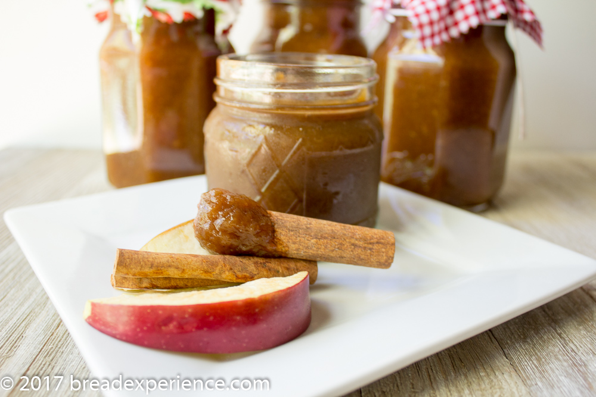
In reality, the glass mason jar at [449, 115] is 81 mm wide.
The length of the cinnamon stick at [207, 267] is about 72 mm.
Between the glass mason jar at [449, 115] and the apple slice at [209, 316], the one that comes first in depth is the apple slice.
